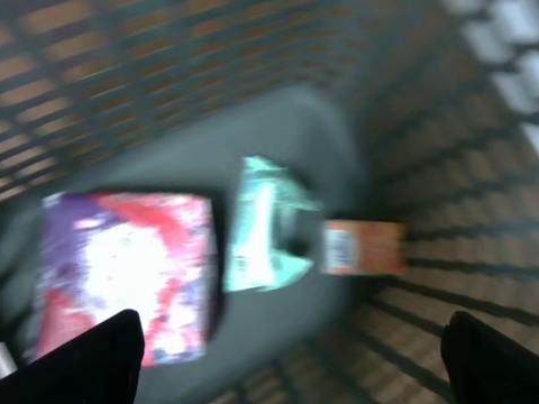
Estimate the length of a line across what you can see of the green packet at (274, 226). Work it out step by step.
Physical size ≈ 12.3 cm
Opposite edges: (264, 290), (284, 168)
Size in pixels = √((284 − 264)² + (290 − 168)²) = 124 px
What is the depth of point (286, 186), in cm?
33.3
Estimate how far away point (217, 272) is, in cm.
34.3
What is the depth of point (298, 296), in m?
0.356
